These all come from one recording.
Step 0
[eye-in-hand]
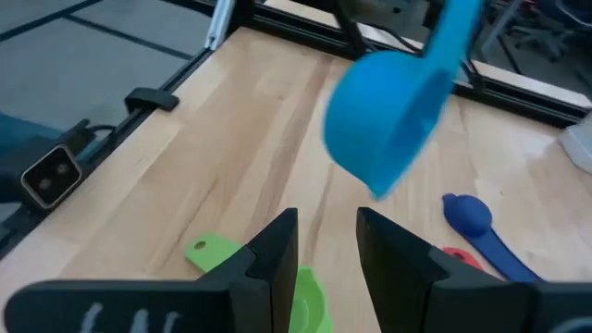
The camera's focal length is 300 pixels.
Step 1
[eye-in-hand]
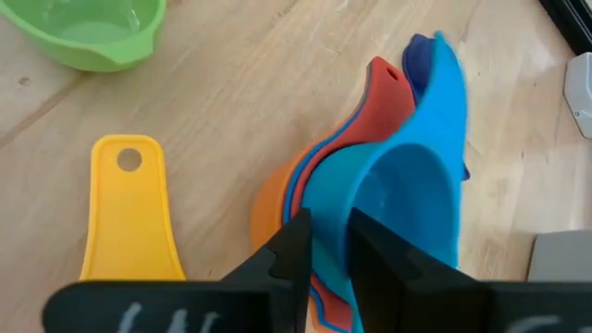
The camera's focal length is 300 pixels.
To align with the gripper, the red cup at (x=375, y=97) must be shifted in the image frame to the left.
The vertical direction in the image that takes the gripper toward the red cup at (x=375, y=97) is up.
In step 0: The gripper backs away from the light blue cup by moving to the left.
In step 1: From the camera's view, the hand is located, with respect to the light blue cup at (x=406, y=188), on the left.
